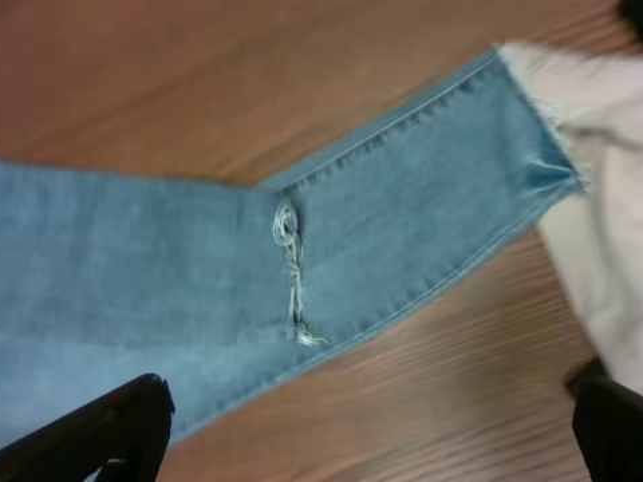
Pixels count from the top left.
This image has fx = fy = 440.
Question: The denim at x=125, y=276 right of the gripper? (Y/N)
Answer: N

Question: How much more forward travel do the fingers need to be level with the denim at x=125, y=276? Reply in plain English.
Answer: About 285 millimetres, forward only.

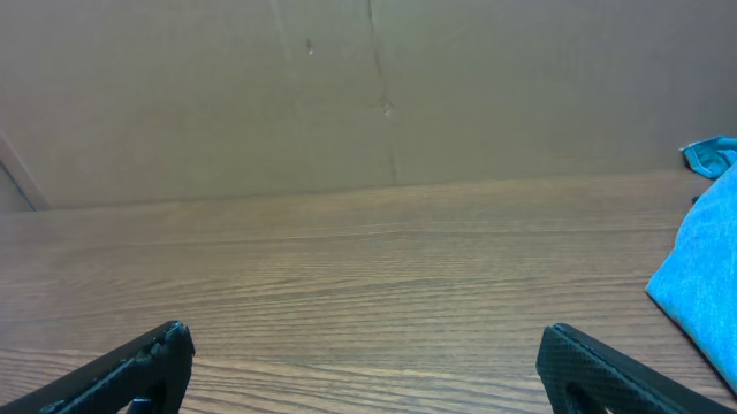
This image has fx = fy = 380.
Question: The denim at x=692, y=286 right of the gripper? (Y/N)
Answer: Y

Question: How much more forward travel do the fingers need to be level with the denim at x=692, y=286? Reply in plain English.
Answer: About 177 millimetres, forward only.

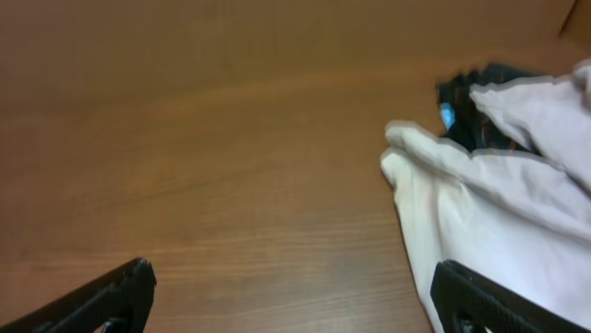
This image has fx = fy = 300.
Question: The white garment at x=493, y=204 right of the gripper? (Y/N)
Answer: Y

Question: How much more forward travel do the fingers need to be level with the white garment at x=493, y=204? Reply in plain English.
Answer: About 205 millimetres, forward only.

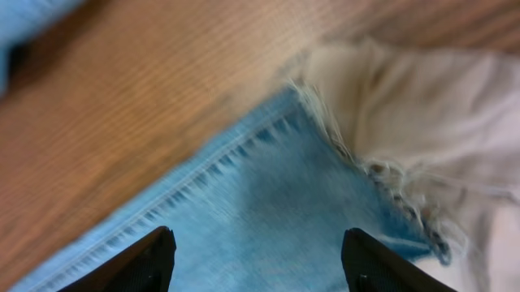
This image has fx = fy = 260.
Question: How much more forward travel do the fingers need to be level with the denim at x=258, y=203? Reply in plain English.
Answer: About 74 millimetres, forward only.

